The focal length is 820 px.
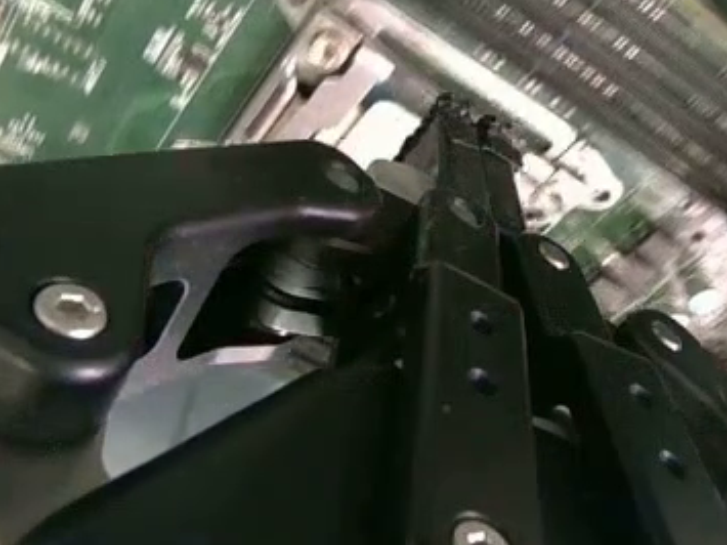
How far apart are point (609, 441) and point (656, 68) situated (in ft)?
0.411

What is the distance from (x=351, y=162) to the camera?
4.57 inches

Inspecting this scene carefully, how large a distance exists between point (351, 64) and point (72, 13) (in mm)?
66

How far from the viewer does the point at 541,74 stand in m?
0.186

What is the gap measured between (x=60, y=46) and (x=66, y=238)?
0.438ft

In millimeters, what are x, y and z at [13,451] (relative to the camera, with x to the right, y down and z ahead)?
(-29, 15, 71)

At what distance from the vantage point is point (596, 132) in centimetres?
19.7

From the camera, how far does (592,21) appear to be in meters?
0.175

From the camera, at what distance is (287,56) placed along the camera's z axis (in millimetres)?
185

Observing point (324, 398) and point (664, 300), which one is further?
point (664, 300)

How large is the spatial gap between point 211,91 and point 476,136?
78 millimetres

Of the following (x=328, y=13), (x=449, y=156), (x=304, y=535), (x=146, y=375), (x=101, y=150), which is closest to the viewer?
(x=304, y=535)

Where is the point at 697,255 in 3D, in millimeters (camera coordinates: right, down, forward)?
(93, -5, 222)

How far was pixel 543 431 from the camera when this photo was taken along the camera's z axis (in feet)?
0.306

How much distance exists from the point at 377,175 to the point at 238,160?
0.030 meters

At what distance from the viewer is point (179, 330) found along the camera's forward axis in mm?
97

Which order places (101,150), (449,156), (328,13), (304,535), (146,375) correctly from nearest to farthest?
(304,535) → (146,375) → (449,156) → (328,13) → (101,150)

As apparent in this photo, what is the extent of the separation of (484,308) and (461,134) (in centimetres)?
6.0

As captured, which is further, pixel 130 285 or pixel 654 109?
pixel 654 109

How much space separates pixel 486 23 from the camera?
178 mm

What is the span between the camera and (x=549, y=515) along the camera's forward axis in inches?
3.17

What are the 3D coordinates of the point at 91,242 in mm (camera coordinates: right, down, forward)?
(-26, -3, 80)

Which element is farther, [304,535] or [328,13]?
[328,13]
